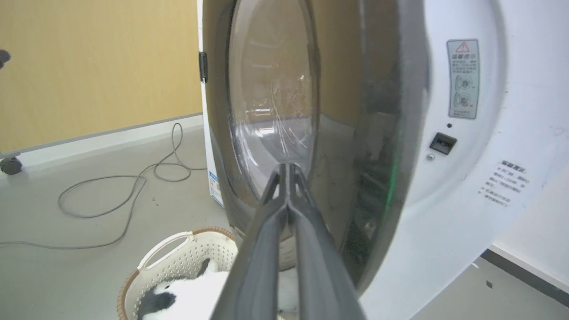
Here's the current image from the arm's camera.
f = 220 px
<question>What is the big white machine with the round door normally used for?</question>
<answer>It looks like a front-loading washing machine or dryer, which is used for washing or drying clothes.</answer>
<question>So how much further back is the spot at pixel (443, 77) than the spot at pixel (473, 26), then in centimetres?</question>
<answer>3.2cm</answer>
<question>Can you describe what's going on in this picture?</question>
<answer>A dark gripper reaches toward the open round door of a white laundry machine. A light-coloured basket holding white and dark items sits on the grey floor below it. A loose cable lies on the floor in front of a wood-toned wall.</answer>
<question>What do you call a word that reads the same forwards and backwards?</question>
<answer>A word that reads the same in both directions is called a palindrome.</answer>
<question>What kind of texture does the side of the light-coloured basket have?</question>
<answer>The basket's side is dotted with many small holes.</answer>
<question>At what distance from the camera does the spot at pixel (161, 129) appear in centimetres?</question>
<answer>107.9cm</answer>
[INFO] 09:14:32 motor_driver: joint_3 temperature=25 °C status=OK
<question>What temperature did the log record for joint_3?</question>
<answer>25 °C</answer>
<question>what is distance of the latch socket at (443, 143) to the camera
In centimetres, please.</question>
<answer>25.2cm</answer>
